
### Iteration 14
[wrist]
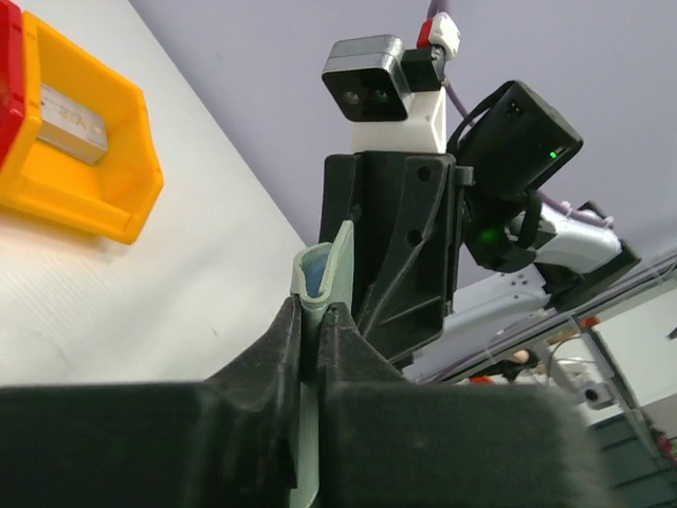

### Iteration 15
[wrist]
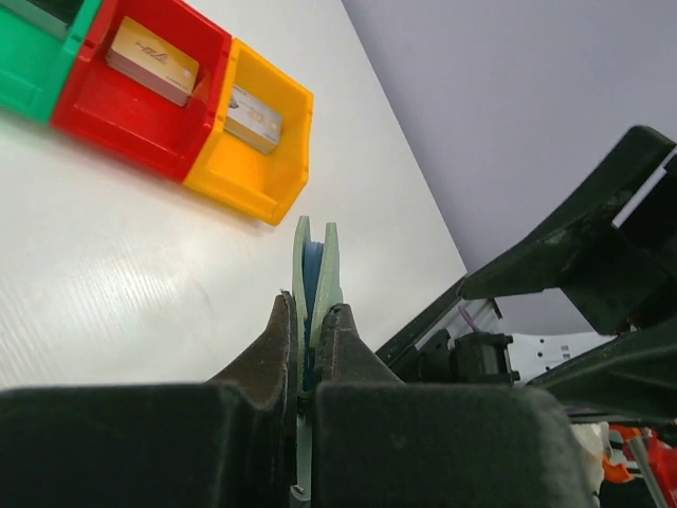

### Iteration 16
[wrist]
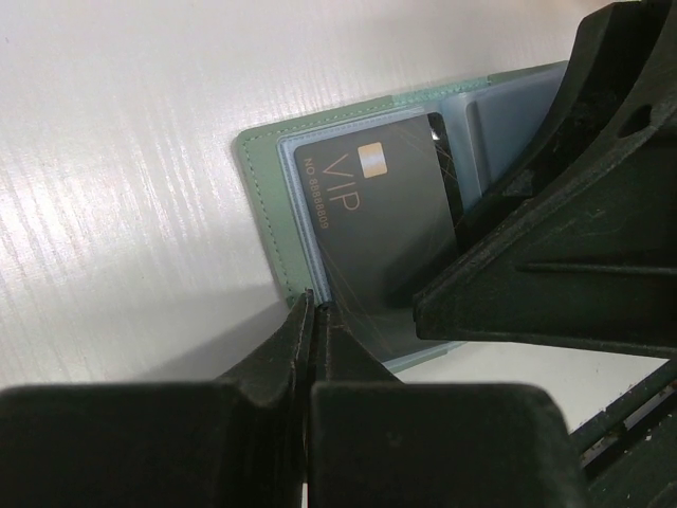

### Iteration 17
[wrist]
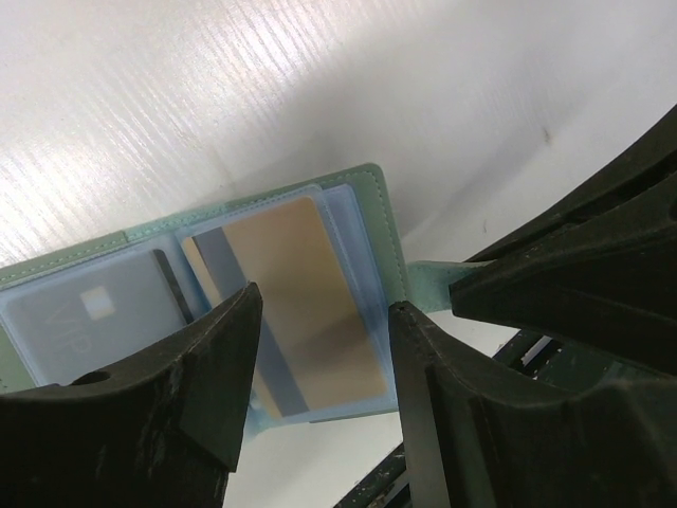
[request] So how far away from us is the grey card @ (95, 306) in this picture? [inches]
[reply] 5.8 in.
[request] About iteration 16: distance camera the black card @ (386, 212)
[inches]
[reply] 6.0 in.
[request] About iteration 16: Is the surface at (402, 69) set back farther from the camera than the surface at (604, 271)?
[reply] Yes.
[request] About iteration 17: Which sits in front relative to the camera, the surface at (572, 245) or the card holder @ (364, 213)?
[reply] The surface at (572, 245).
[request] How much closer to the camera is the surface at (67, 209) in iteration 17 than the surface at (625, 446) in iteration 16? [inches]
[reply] 3.8 in.
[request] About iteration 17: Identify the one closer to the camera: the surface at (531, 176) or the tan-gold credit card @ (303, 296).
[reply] The tan-gold credit card @ (303, 296).
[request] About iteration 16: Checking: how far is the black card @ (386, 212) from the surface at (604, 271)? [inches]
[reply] 2.8 in.
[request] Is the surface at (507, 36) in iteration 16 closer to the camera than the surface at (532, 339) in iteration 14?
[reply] Yes.
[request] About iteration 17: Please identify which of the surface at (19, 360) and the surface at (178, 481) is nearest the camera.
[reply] The surface at (178, 481).
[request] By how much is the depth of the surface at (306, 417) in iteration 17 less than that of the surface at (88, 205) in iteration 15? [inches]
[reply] 8.2 in.
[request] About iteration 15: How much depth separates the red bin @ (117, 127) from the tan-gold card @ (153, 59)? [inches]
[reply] 2.8 in.
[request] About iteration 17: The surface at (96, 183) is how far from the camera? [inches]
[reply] 5.9 in.
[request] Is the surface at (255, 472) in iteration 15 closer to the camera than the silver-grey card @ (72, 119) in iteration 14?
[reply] Yes.
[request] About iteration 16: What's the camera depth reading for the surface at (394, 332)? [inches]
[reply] 6.2 in.
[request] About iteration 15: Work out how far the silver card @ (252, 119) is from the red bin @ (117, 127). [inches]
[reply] 7.1 in.
